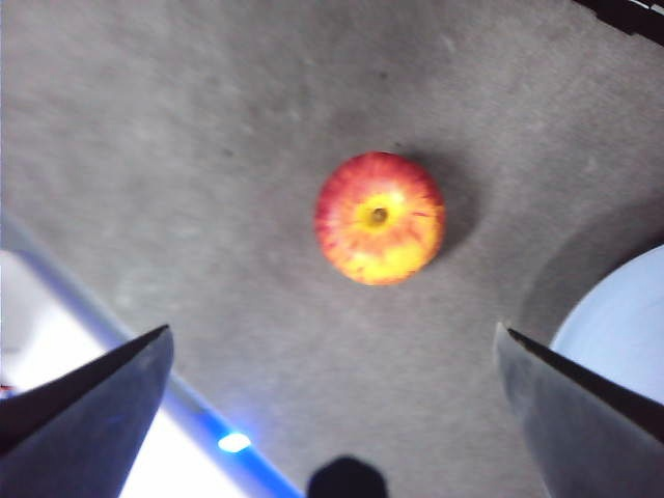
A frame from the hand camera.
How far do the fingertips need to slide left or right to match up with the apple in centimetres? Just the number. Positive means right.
+2.0
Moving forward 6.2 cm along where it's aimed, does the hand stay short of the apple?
Yes.
